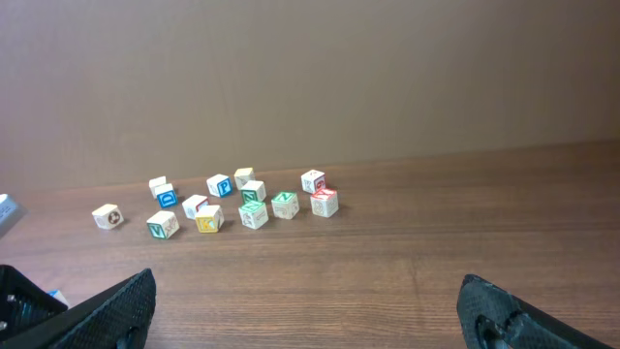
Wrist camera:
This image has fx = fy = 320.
On the image's horizontal axis, does the bird cube at (108,217) fall left or right of the pale cube at (253,211)?

left

Is a gripper opening of 9 cm wide enough to fit around the bird cube at (108,217)?

yes

Would the robot find the pale cube at (253,211) too wide for its fingers, which open to 6.2 cm?

no

From the white cube at (197,202) to the bird cube at (108,217): what is the 3D move in camera-relative left/right, up/down and forward/back? Give it in centimetres. A rough figure will do. Use signs: + is left and up and forward.

+15, -3, +2

